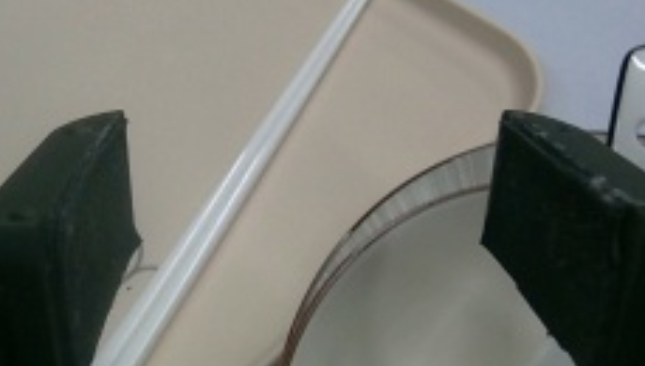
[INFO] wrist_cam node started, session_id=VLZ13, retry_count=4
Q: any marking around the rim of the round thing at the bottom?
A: Yes, there are thin brownish lines running around its rim.
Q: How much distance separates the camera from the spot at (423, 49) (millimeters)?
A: 257
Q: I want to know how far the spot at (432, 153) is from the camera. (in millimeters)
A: 230
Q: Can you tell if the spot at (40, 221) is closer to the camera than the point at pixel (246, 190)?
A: yes
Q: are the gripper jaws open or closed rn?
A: open
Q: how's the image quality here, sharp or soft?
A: soft and a bit blurry
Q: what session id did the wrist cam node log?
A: The logged session id is VLZ13.
